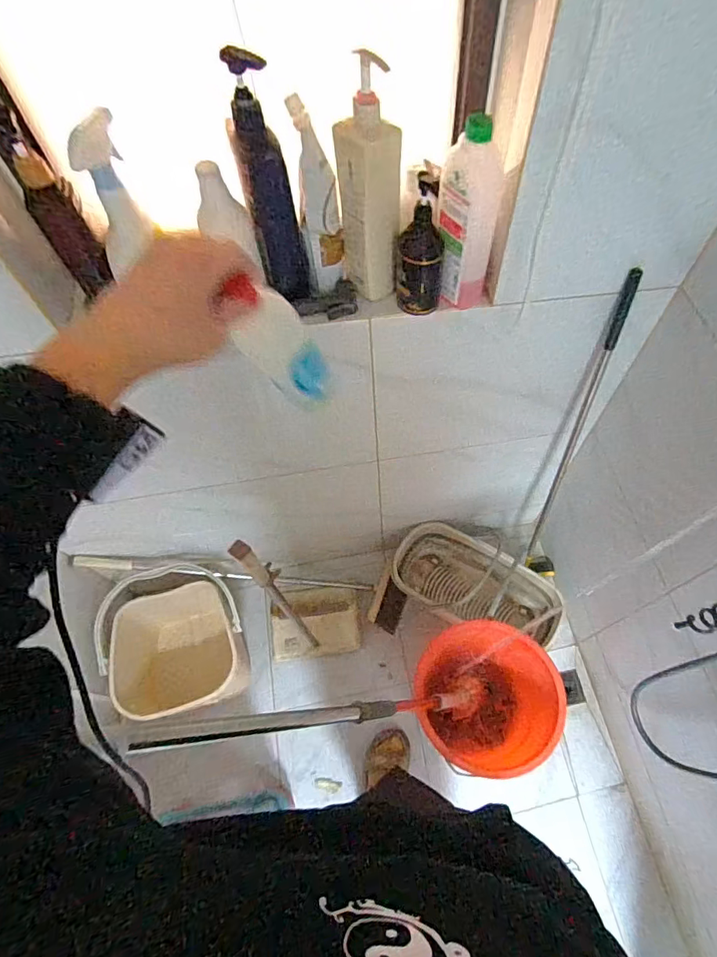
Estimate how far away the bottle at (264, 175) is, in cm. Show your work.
Edges: (235, 46), (292, 304)
Actual size: about 35.4 cm
Apparent size = sqrt((292 - 235)^2 + (304 - 46)^2) = 264 px
Focal length: about 460 px
Distance from the camera = focal length * actual size / apparent size = 460 * 35.4 / 264 = 61.7 cm
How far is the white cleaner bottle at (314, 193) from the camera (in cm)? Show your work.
Edges: (296, 92), (322, 294)
Actual size: about 28.9 cm
Apparent size = sqrt((322 - 296)^2 + (294 - 92)^2) = 204 px
Distance from the camera = focal length * actual size / apparent size = 460 * 28.9 / 204 = 65.2 cm
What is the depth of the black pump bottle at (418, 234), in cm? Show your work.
Edges: (419, 170), (419, 315)
Actual size: about 21.9 cm
Apparent size = 315 - 170 = 145 px
Distance from the camera = focal length * actual size / apparent size = 460 * 21.9 / 145 = 69.5 cm
